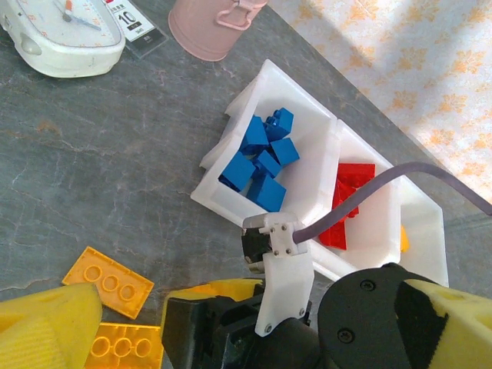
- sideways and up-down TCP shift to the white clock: 160 millimetres left and 73 millimetres up
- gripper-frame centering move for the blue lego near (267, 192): 23 millimetres right and 84 millimetres down
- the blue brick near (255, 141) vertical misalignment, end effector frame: 38 millimetres down
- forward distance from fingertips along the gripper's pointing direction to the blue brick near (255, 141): 275 millimetres
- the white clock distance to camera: 266 millimetres
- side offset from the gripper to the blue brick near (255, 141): 10 millimetres right
